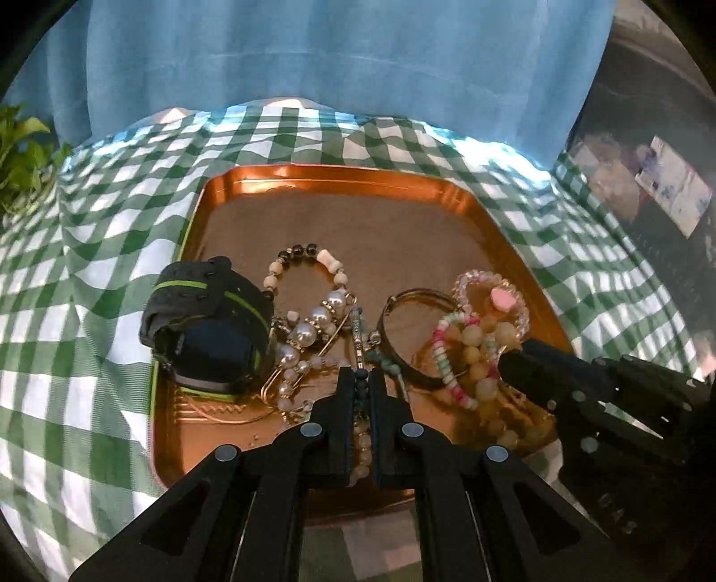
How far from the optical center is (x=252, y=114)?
0.340 m

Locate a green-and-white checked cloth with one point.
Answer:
(90, 314)

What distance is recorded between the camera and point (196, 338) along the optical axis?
0.114m

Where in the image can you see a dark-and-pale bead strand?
[361, 443]

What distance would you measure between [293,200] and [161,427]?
0.641ft

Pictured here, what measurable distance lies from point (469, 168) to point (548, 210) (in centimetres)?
13.0

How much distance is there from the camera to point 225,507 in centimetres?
4.7

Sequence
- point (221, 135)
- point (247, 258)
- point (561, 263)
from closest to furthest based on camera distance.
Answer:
1. point (247, 258)
2. point (561, 263)
3. point (221, 135)

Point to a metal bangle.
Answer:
(403, 314)

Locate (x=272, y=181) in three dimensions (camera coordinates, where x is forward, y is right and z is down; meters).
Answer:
(0.221, -0.078, -0.108)

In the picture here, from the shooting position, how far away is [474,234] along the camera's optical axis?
0.239m

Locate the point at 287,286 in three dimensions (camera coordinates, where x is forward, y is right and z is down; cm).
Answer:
(16.6, -4.4, -1.0)

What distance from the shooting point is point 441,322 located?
0.487ft

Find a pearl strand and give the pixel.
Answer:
[309,334]

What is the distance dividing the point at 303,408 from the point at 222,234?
14.1 centimetres

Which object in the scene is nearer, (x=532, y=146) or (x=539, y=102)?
(x=539, y=102)

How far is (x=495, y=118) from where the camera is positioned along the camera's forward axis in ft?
1.119

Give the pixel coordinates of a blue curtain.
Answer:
(336,54)

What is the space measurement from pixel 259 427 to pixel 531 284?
0.695 ft

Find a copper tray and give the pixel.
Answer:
[340, 179]

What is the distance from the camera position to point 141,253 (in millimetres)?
147

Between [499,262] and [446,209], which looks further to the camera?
[446,209]

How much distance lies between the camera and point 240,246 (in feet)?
0.589
